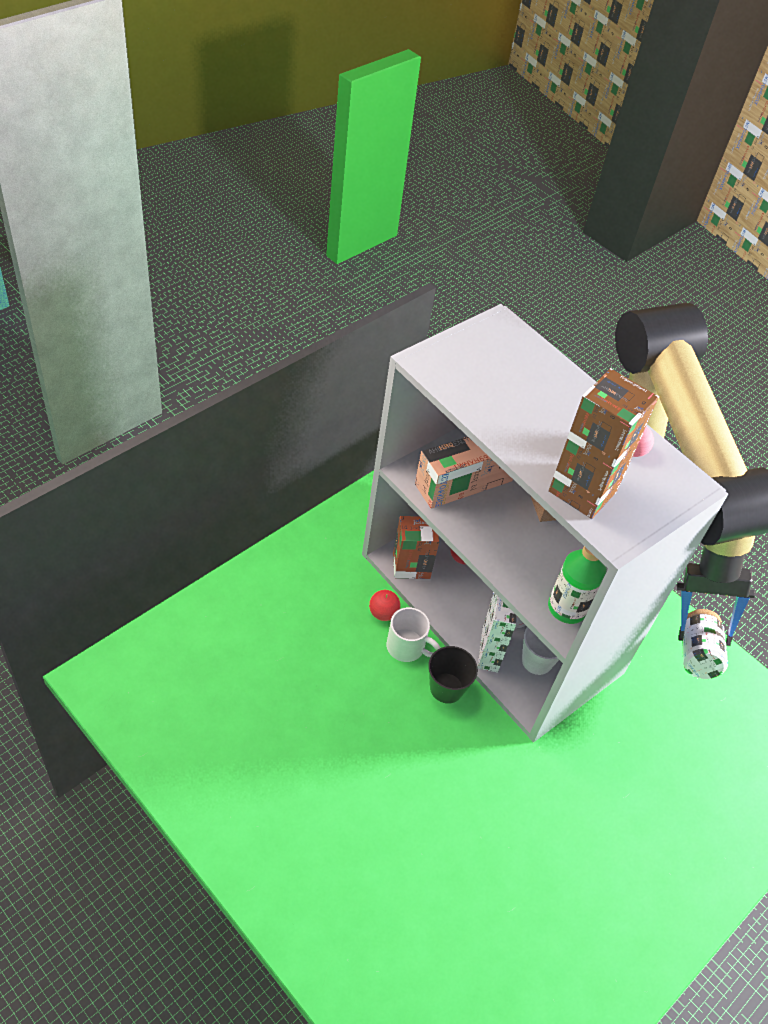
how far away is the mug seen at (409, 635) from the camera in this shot 193 centimeters
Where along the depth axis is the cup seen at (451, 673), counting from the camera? 188 centimeters
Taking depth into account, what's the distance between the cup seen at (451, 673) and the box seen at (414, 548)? 24 centimeters
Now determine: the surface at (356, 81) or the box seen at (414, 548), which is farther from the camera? the surface at (356, 81)
